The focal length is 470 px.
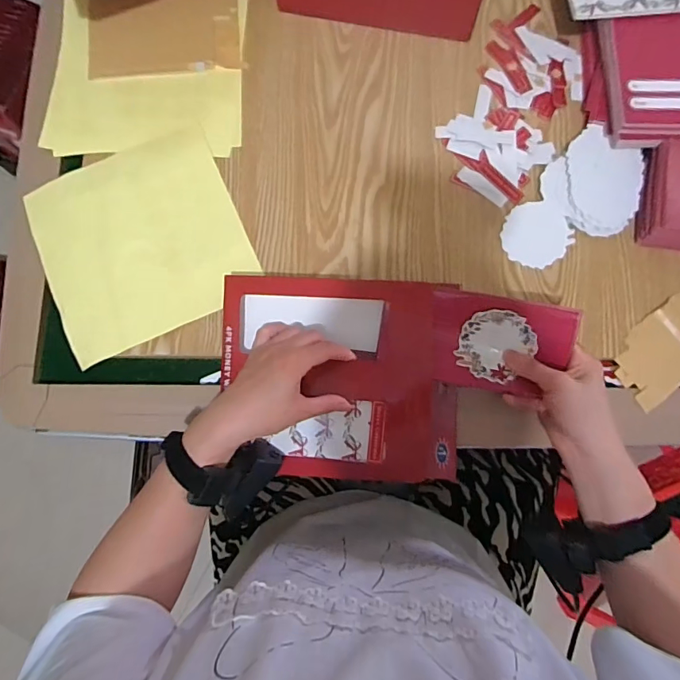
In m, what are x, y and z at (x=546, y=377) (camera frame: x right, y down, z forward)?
(0.176, 0.032, 0.401)

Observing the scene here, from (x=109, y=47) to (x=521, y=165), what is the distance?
1.560ft

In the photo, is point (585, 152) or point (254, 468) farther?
point (585, 152)

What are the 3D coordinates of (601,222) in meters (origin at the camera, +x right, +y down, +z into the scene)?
(0.263, -0.118, 0.470)

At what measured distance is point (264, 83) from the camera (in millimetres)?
519

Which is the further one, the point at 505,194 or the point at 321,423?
the point at 505,194

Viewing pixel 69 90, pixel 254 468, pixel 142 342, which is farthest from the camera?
pixel 69 90

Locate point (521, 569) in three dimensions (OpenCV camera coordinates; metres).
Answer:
(0.221, 0.279, 0.569)

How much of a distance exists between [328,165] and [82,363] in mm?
321

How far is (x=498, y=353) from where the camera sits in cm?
43.3

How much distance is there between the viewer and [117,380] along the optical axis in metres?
0.459

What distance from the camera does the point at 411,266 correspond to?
48.0 centimetres

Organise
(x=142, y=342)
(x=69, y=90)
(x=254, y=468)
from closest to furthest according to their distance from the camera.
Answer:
1. (x=254, y=468)
2. (x=142, y=342)
3. (x=69, y=90)

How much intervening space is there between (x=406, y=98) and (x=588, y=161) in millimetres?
203

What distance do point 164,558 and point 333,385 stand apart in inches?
7.85

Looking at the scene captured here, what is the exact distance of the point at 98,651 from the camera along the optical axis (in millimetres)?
300

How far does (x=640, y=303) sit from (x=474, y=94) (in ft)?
0.923

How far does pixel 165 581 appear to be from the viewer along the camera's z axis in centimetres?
38.1

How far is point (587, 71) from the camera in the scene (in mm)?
514

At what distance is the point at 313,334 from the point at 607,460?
0.263 metres

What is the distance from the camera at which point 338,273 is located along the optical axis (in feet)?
1.575

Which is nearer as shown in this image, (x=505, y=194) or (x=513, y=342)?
(x=513, y=342)

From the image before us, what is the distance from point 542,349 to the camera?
1.383ft
